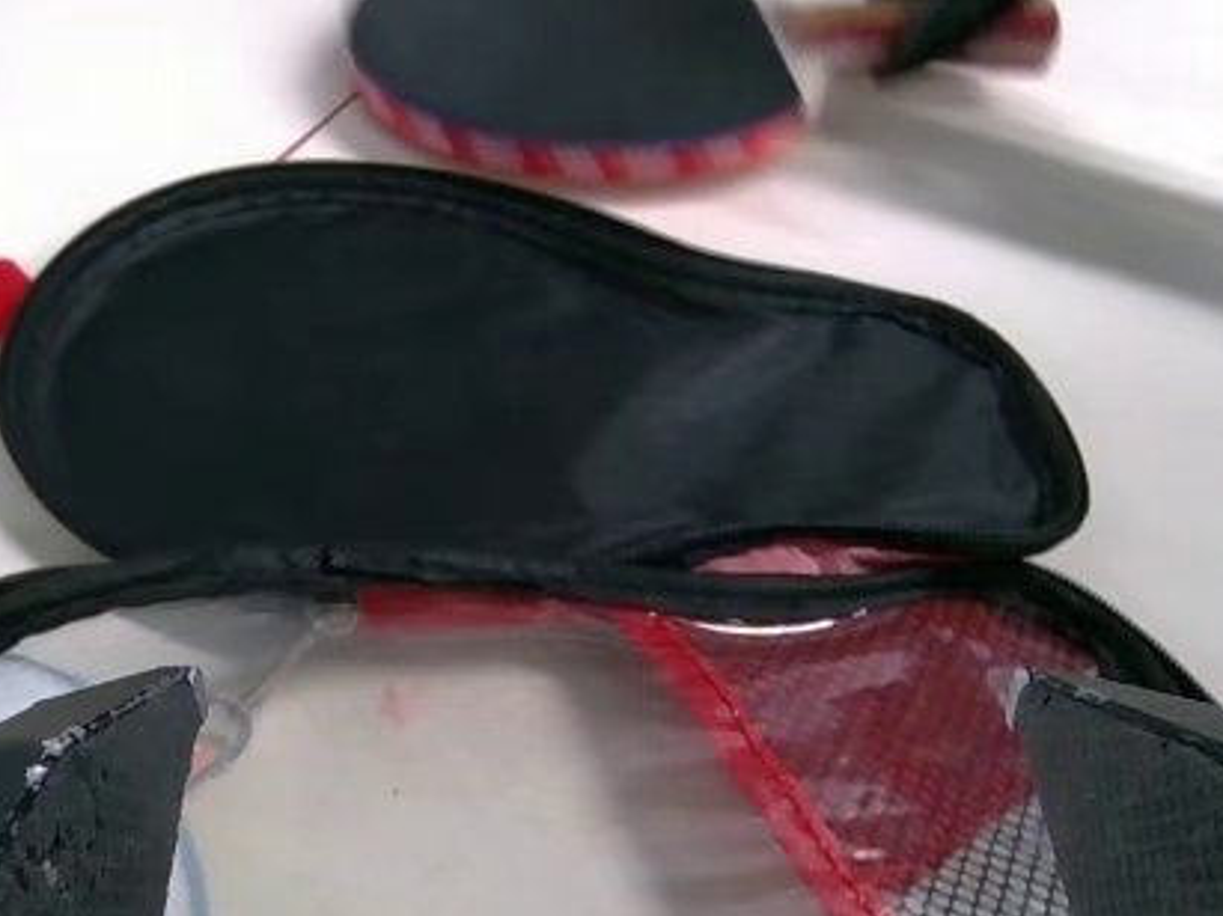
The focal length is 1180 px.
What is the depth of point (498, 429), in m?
0.284
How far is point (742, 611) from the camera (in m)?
0.241
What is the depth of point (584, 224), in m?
0.335
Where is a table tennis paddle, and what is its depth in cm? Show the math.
Position in the image: (471, 81)
Opposite edges: (352, 59), (876, 59)
Size in the image = 876 − 352 = 524 px
Physical size ≈ 18.0 cm
Depth = focal length × physical size / size in the image = 1180 × 18.0 / 524 = 40.5 cm
